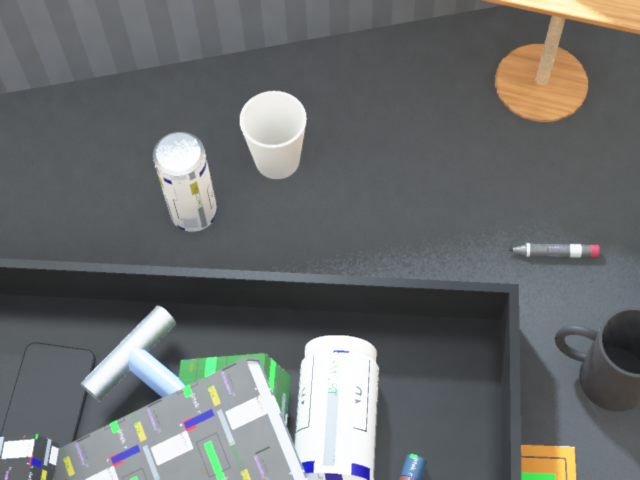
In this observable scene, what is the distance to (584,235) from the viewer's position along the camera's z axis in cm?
126.6

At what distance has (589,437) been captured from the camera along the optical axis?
1.163m

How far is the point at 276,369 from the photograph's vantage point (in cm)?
113.0

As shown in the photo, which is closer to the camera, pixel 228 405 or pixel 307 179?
pixel 228 405

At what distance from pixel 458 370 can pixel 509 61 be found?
1.305 ft

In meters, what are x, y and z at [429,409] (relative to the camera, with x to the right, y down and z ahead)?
(0.113, 0.175, 1.175)

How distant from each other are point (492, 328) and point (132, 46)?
53.1cm

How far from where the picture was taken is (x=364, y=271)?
1252 millimetres

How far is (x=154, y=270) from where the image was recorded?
46.21 inches

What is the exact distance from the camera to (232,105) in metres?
1.354

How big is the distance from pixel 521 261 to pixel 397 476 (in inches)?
11.02

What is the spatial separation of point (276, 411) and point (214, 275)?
0.621ft

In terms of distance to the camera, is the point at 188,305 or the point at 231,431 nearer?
the point at 231,431

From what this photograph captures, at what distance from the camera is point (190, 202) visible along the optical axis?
1.214 metres

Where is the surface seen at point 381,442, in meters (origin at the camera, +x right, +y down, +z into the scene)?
(0.063, 0.206, 1.161)

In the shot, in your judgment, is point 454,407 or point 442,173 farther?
point 442,173

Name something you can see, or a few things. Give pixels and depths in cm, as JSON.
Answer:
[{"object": "mug", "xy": [599, 369], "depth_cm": 111.6}, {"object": "cup", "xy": [274, 128], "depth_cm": 130.4}]

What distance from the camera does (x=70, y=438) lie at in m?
1.162
